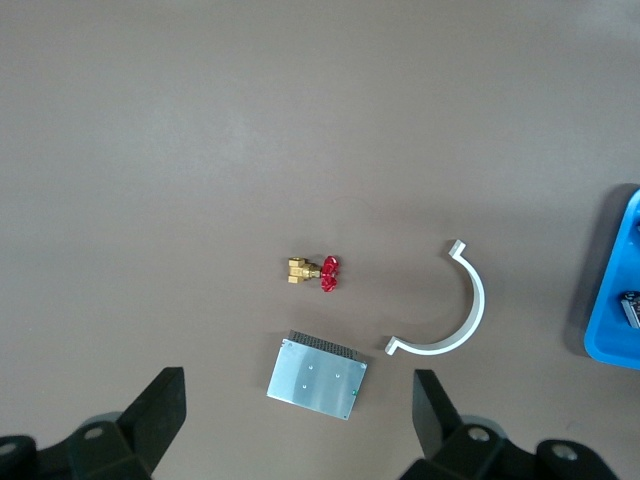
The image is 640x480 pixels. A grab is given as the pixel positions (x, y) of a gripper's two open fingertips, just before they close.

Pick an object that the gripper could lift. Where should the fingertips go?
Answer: [[457, 312], [482, 326]]

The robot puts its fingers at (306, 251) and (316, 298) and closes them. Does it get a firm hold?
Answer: No

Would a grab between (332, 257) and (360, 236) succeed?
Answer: No

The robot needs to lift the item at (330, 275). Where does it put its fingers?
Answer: [[315, 271], [343, 271]]

